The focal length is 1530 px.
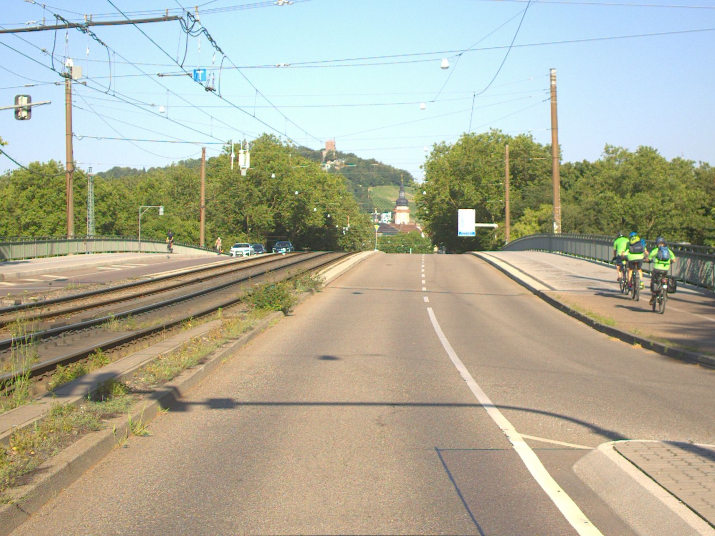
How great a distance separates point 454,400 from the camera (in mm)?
15917

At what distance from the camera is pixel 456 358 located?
21832 millimetres

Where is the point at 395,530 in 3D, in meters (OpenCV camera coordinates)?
(0.21, 1.46, 8.57)

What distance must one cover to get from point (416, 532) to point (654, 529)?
51.3 inches

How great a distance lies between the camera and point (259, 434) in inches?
514

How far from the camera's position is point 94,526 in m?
8.58

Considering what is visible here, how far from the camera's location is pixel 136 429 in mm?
12151

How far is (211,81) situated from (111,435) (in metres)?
29.0

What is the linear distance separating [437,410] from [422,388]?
240 cm

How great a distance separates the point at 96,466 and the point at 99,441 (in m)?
1.11

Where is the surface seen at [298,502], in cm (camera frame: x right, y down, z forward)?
(-36, 144, 945)

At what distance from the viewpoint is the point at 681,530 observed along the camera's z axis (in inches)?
317

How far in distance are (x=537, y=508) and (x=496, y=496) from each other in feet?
1.61

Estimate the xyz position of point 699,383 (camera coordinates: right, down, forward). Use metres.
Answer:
(4.07, 1.37, 18.24)

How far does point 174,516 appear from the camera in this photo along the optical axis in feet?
29.2

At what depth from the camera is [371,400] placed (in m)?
15.9

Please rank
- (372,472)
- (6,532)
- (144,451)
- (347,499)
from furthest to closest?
1. (144,451)
2. (372,472)
3. (347,499)
4. (6,532)

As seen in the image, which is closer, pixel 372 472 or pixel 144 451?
pixel 372 472

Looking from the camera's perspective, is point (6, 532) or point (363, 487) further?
point (363, 487)

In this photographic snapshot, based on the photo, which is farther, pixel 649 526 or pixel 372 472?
pixel 372 472

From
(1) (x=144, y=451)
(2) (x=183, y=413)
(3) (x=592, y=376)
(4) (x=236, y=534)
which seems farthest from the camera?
(3) (x=592, y=376)

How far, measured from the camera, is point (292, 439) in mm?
12680

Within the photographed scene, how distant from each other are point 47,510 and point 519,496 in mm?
2989
